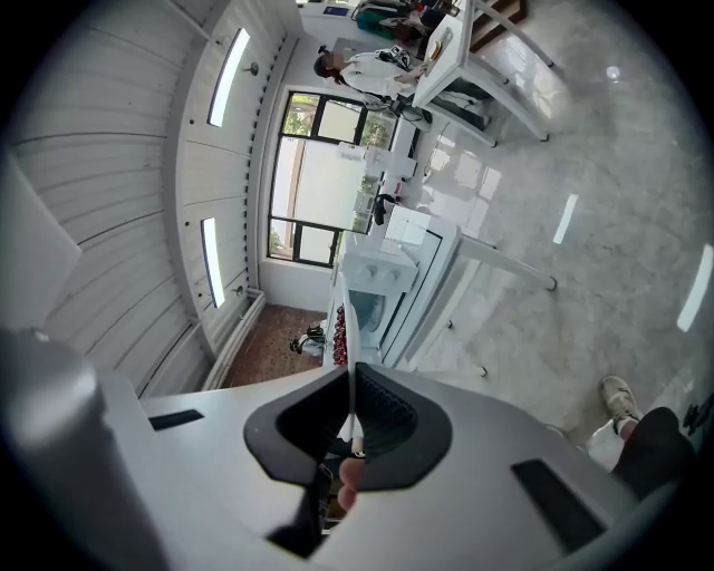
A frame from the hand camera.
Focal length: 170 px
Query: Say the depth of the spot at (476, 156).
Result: 1.18 m
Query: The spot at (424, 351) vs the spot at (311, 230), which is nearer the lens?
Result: the spot at (424, 351)
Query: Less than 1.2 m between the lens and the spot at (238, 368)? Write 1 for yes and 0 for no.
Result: 0
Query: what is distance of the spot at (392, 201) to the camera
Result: 2.67 m
